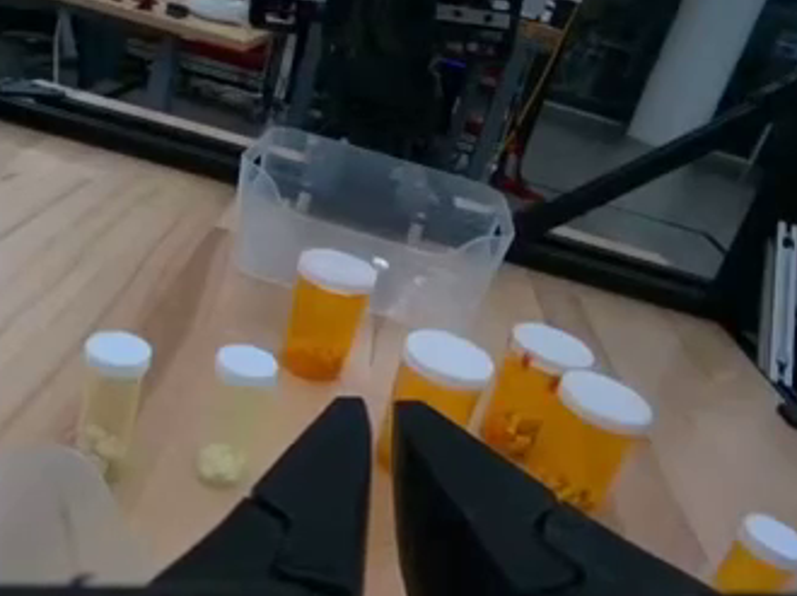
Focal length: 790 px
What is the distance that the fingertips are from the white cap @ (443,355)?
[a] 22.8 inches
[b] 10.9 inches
b

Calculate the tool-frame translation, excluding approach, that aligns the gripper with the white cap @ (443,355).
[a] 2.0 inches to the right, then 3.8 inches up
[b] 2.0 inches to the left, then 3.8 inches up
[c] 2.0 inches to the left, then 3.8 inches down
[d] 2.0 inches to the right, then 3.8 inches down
d

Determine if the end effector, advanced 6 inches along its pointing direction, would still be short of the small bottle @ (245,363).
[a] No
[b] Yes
b

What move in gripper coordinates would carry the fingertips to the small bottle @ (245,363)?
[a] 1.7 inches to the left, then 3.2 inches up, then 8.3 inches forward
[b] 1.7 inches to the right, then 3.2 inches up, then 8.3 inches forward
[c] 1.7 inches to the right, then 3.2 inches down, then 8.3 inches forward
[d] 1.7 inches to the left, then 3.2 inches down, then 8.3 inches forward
d

